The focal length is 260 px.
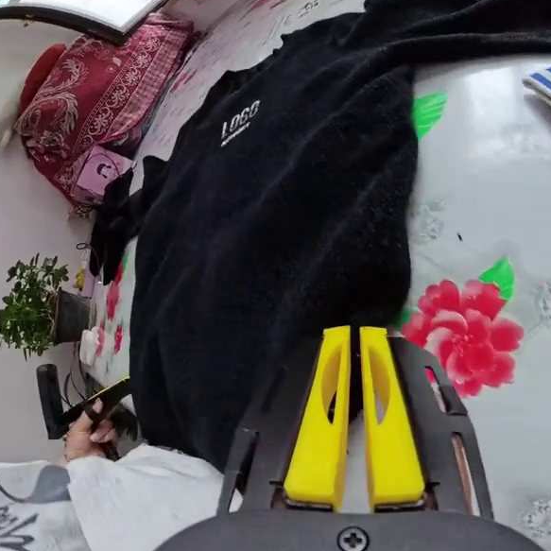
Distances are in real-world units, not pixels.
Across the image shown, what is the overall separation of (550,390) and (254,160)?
0.407 m

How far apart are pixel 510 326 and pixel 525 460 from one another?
101 millimetres

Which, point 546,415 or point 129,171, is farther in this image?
point 129,171

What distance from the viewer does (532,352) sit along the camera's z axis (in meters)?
0.117

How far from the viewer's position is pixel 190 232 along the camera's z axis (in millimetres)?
424

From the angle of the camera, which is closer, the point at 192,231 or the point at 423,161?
the point at 423,161

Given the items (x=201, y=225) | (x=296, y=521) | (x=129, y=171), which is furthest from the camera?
(x=129, y=171)

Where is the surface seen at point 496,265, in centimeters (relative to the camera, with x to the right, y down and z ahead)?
(16.0, -1.6, 15.2)

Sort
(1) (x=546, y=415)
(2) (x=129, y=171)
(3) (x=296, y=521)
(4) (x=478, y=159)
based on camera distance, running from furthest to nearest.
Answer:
1. (2) (x=129, y=171)
2. (4) (x=478, y=159)
3. (1) (x=546, y=415)
4. (3) (x=296, y=521)

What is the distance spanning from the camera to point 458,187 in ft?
0.618

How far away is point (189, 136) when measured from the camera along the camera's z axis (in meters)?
0.575

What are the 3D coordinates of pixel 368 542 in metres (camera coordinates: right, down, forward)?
(0.015, 0.051, 0.031)

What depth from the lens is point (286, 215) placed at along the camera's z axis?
270mm

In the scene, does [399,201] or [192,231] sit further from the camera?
[192,231]

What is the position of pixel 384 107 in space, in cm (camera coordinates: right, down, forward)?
(10.1, -18.5, 24.3)

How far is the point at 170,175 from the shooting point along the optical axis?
22.13 inches

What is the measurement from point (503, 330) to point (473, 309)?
27 millimetres

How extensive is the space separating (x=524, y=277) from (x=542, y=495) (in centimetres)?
16.7

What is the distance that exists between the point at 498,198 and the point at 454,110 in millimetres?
120

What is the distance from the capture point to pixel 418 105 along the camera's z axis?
240 millimetres

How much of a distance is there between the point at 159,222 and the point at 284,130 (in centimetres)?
30.0

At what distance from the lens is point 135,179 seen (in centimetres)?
108.4

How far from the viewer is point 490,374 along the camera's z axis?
0.133 m
